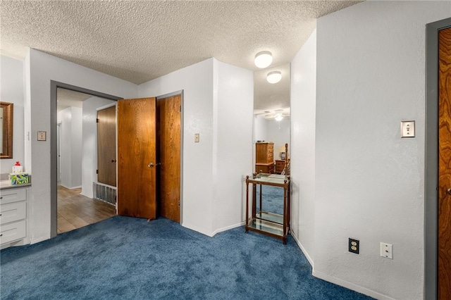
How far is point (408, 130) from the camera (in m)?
1.252
